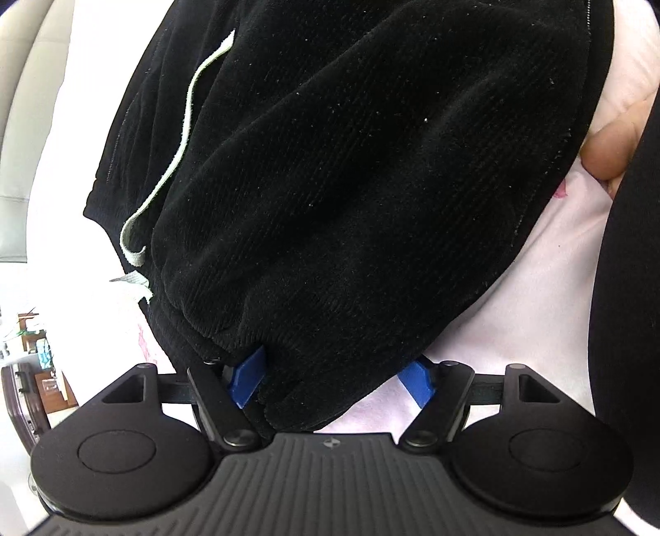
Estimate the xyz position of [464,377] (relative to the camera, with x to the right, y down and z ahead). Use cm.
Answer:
(4.3, 3.3, 8.8)

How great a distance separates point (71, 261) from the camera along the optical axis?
37.5 cm

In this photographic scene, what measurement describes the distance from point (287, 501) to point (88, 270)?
436 millimetres

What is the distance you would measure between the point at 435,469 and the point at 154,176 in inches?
10.54

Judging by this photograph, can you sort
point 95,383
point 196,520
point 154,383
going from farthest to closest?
point 95,383 → point 154,383 → point 196,520

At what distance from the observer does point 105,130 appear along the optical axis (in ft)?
0.963

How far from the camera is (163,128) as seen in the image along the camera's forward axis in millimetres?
197

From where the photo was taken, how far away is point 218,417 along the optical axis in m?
0.068

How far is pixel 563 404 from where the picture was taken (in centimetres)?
6.1

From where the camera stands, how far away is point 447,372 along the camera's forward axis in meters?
0.094

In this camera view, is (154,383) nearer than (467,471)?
No

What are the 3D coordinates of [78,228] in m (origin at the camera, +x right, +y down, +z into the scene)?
(-0.394, -0.072, 0.351)

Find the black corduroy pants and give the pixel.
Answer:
[351, 173]

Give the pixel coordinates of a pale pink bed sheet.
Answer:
(536,289)

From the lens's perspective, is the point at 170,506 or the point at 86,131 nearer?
the point at 170,506

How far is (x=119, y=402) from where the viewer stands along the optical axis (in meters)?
0.070

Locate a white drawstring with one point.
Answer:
(185, 124)

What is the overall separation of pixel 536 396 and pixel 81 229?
0.527 m

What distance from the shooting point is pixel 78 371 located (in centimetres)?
38.4
